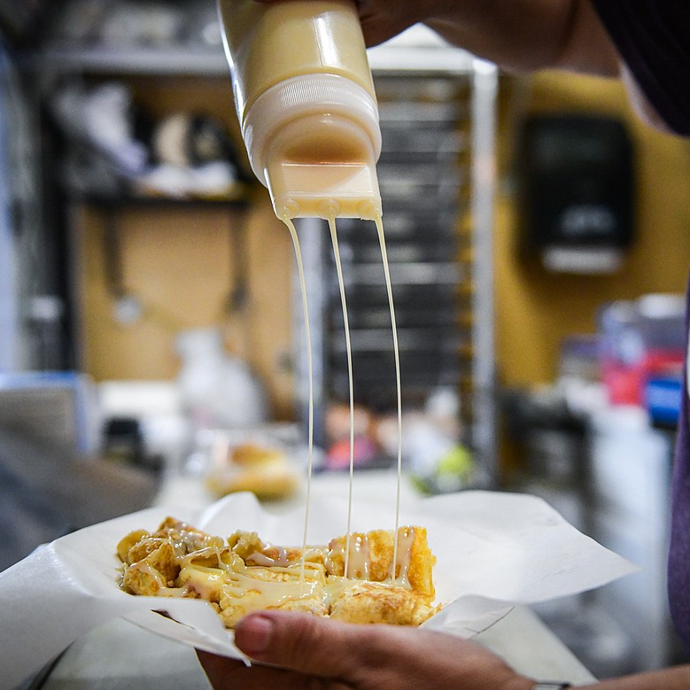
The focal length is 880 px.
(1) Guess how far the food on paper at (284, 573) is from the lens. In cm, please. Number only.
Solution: 52.7
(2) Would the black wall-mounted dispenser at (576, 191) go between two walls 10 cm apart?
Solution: No.
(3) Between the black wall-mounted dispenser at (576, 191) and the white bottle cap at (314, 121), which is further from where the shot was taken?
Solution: black wall-mounted dispenser
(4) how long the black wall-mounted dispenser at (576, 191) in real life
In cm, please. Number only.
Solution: 35.5
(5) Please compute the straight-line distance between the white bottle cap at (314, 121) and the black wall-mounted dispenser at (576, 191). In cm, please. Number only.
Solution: 157.3
